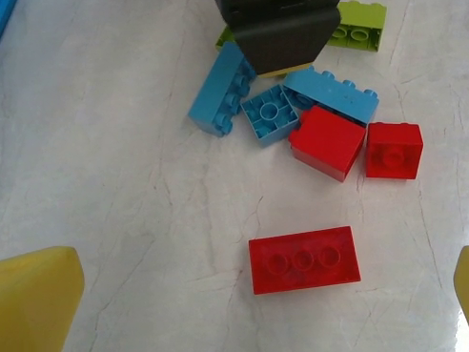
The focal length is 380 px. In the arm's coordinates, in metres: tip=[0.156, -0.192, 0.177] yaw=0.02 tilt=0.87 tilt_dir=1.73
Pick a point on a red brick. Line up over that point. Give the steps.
Red brick: pixel (304, 259)
Spot straight below the gripper: (307, 275)
Offset right in the picture ≈ -0.002 m
Offset up in the picture ≈ 0.009 m
Picture right, in the arm's axes = (cos(yaw), sin(yaw)) = (cos(0.02), sin(0.02)) = (1.000, 0.020)
Picture up, in the arm's axes = (-sin(yaw), cos(yaw)) = (-0.020, 1.000)
Move = offset right * picture right + offset up * picture up = -0.002 * (1.000, 0.020) + 0.009 * (-0.020, 1.000) = (-0.002, 0.009) m
Target = tip + move = (0.156, -0.192) + (-0.002, 0.009) = (0.154, -0.183) m
Distance to move = sqrt((-0.002)^2 + 0.009^2) = 0.009 m
Already lined up (within 0.02 m)? 0.009 < 0.02, so yes
